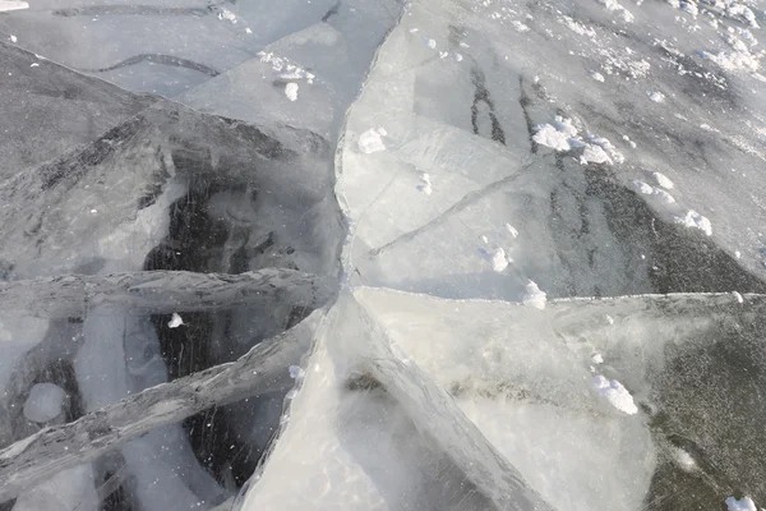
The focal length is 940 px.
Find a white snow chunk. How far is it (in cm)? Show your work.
Pixel: (614, 394)
Edge pixels: (594, 377), (637, 411)
Span in pixels = sqrt((637 - 594)**2 + (411 - 377)**2) = 55 px
Physical span ~ 8.5 cm
Distance from the camera = focal length * physical span / span in pixels = 940 * 8.5 / 55 = 145.3 cm
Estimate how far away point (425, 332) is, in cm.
141.9
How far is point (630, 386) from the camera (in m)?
1.469
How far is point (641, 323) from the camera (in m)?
1.544
